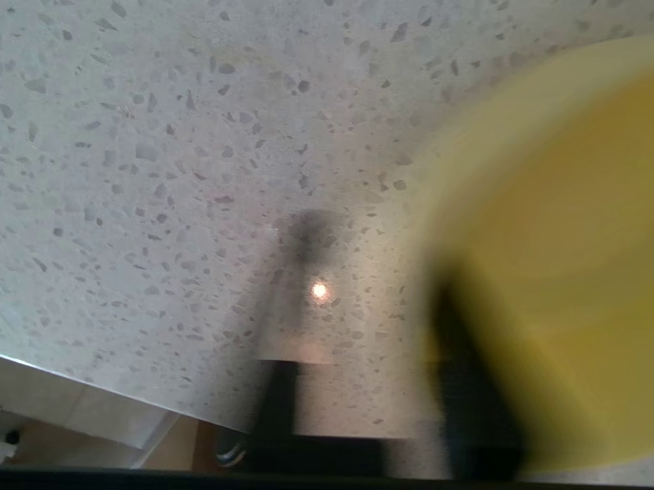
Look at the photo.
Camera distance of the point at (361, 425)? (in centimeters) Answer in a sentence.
The camera is separated from the point at (361, 425) by 19.5 centimeters.
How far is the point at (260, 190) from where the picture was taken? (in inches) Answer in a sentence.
Relative to the camera, the point at (260, 190) sits at a depth of 5.2 inches.
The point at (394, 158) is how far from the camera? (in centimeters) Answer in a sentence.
In this image, the depth of the point at (394, 158) is roughly 13.3 centimeters.
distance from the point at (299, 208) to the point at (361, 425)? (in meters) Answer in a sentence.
The 3D distance between the point at (299, 208) and the point at (361, 425) comes to 0.110 meters.
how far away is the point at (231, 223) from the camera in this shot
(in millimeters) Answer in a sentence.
Measured from the camera, the point at (231, 223) is 137 millimeters away.
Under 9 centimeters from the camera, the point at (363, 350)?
nope
